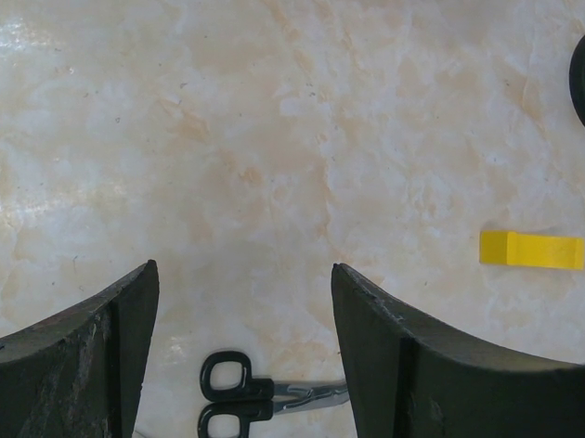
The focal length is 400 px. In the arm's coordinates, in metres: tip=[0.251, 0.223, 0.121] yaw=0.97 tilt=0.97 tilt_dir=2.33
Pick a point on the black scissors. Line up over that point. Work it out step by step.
Black scissors: pixel (242, 401)
Where the gripper would land: (198, 262)
Offset right in the image: about 0.029 m
Offset up in the image: about -0.088 m
Image right, in the arm's axes = (cos(yaw), sin(yaw)) = (cos(0.97), sin(0.97)) = (0.565, 0.825)
Image up, in the arm's axes = (-sin(yaw), cos(yaw)) = (-0.825, 0.565)
Move = offset right * image right + offset up * image up = 0.029 * (0.565, 0.825) + (-0.088) * (-0.825, 0.565) = (0.089, -0.026) m
Goal = tip + move = (0.251, 0.223) + (0.089, -0.026) = (0.340, 0.197) m
Length of the move = sqrt(0.089^2 + (-0.026)^2) = 0.093 m
Lined up already (within 0.02 m)? 0.093 >= 0.02, so no
